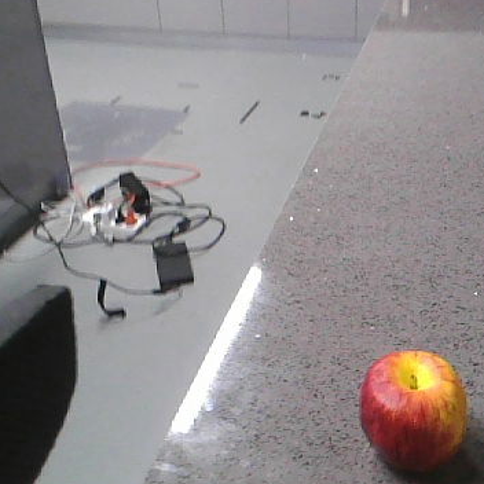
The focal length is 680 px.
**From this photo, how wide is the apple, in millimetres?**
Roughly 69 millimeters.

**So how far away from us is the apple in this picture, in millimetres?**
Roughly 428 millimeters.

